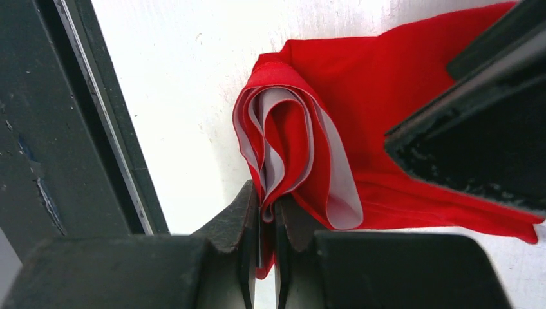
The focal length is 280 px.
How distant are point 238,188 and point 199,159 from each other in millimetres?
30

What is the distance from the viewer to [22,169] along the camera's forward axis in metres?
0.209

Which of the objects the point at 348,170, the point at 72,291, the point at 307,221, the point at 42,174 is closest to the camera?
the point at 72,291

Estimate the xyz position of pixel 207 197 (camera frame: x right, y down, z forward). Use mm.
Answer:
(-42, 28, 183)

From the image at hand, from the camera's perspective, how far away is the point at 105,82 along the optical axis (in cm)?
17.2

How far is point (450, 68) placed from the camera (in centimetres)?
10.6

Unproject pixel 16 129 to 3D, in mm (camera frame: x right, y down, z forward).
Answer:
(-181, -18, 196)

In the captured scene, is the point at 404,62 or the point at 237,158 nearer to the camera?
the point at 404,62

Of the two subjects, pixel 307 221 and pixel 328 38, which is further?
pixel 328 38

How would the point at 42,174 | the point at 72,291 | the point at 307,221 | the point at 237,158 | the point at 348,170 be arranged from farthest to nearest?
1. the point at 42,174
2. the point at 237,158
3. the point at 348,170
4. the point at 307,221
5. the point at 72,291

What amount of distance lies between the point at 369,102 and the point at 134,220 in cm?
18.6

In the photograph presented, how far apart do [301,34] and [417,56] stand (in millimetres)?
53

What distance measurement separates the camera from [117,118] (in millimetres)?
181

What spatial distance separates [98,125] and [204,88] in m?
0.087

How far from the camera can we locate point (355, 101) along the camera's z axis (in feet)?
0.419

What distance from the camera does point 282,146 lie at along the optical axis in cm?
11.0

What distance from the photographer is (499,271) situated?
156 millimetres

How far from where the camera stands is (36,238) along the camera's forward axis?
0.773ft

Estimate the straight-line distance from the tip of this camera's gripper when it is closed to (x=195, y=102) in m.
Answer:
0.064

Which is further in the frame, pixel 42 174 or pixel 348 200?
pixel 42 174

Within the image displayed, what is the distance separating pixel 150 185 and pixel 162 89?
70 mm

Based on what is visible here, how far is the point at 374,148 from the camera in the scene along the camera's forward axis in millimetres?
132

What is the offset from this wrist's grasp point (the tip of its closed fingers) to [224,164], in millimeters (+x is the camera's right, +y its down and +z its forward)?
(-25, -12, 21)

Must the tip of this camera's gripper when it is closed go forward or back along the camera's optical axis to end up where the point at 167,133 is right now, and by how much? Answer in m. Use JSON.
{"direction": "forward", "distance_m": 0.023}

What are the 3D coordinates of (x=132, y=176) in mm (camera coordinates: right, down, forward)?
(-97, 16, 196)

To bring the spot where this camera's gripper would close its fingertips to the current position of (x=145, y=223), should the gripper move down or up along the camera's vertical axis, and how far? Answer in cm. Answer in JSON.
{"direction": "down", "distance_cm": 3.5}
